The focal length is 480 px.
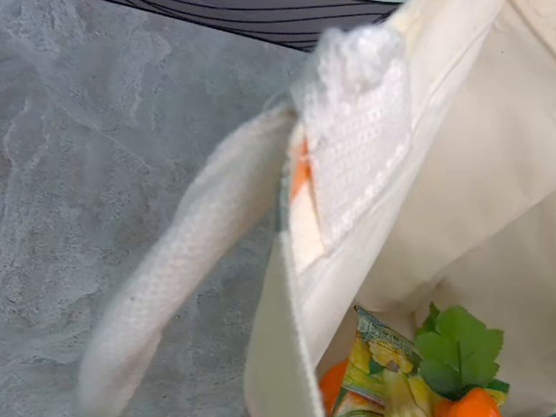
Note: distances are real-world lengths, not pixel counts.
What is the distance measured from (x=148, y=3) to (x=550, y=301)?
48.8 cm

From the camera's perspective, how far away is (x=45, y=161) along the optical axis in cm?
43.8

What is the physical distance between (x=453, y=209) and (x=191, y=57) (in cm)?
37.5

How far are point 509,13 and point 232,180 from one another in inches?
4.54

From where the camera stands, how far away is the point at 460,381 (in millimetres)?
251

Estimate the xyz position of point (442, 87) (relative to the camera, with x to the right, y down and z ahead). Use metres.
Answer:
(0.046, -0.030, 0.134)

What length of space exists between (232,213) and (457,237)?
171 mm

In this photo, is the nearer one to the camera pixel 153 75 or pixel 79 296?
pixel 79 296

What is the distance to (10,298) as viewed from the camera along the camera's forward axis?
1.210 feet

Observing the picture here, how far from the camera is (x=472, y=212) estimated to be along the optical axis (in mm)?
217

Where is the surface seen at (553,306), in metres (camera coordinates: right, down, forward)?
(0.162, 0.052, 0.256)

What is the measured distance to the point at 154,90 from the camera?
1.644 feet

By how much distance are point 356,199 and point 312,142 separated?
21 mm

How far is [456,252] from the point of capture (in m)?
0.24

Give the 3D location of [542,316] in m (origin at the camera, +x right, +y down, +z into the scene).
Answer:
(0.162, 0.060, 0.265)

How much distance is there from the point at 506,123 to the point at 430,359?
5.45 inches

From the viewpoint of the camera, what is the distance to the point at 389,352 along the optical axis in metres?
0.29

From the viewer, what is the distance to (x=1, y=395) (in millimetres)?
332

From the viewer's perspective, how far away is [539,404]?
0.891 ft
